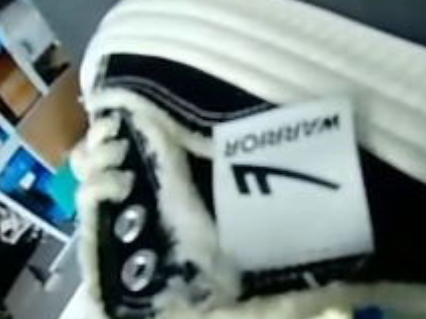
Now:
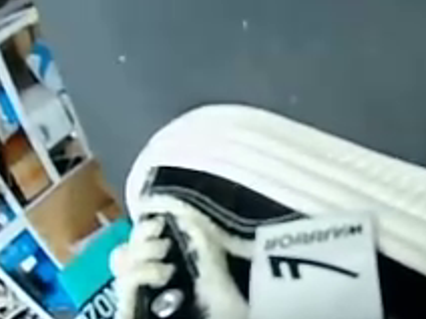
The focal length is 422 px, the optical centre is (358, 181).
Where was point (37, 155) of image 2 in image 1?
[22, 71]
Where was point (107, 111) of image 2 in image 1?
[70, 11]
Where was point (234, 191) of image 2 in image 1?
[192, 78]
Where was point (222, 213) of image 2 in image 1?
[181, 106]
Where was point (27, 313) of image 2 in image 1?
[32, 231]
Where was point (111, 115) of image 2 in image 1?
[75, 14]
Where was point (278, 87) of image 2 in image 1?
out of view
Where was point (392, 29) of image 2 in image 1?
out of view
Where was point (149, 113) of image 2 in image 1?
[109, 3]
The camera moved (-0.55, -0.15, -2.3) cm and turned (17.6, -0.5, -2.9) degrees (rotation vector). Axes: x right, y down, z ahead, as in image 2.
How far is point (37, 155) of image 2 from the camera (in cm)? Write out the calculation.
Match in image 1: (22, 71)
Lens distortion: too large to triangulate
Estimated depth ≈ 206.3 cm
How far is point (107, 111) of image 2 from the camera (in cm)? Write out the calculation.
Match in image 1: (70, 11)
Lens distortion: too large to triangulate
Estimated depth ≈ 31.6 cm
